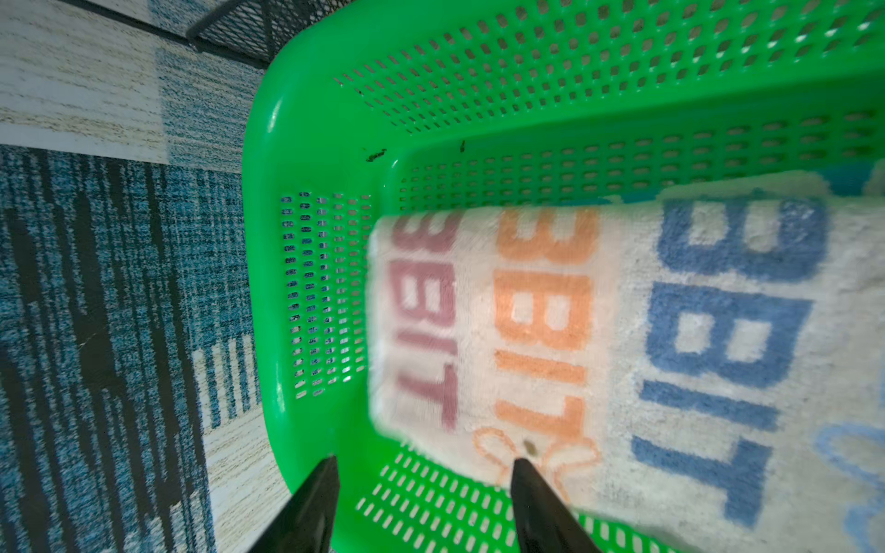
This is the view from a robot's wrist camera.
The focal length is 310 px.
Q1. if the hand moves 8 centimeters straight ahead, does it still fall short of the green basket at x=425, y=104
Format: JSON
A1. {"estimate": true}

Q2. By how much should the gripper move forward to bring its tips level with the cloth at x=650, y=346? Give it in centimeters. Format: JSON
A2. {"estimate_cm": 3.6}

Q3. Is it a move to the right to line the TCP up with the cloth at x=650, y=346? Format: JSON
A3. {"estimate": true}

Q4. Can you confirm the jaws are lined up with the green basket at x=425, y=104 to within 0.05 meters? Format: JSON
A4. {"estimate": false}

